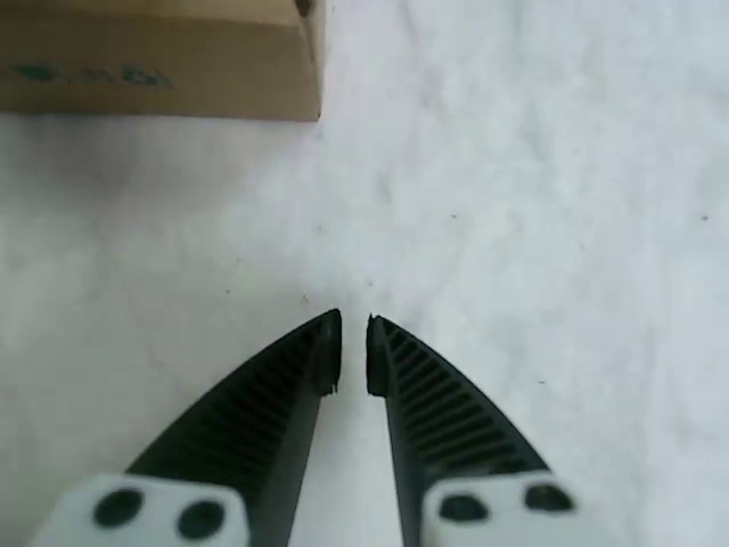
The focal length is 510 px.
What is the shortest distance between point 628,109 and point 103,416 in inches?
7.42

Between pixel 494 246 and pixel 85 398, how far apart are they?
131 millimetres

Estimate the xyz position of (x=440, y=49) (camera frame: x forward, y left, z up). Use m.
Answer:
(0.163, -0.021, 0.071)

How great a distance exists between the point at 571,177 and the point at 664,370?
0.066 m

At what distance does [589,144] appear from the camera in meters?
0.165

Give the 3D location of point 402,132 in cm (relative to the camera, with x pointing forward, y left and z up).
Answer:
(16.3, -0.9, 4.5)

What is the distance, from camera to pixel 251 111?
0.153 metres

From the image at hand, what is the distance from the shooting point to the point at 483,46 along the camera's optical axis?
0.533 feet

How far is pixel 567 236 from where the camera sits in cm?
16.2

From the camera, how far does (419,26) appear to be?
0.531 ft

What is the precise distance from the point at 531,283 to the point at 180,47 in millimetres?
116

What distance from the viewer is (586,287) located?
0.161m

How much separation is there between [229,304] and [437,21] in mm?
110

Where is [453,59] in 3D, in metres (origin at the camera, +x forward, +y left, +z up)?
(0.162, -0.025, 0.067)

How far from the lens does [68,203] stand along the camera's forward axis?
15.7 cm

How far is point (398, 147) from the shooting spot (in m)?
0.163

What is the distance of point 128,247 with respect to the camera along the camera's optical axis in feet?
0.514

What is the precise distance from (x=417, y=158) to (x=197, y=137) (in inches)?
2.71
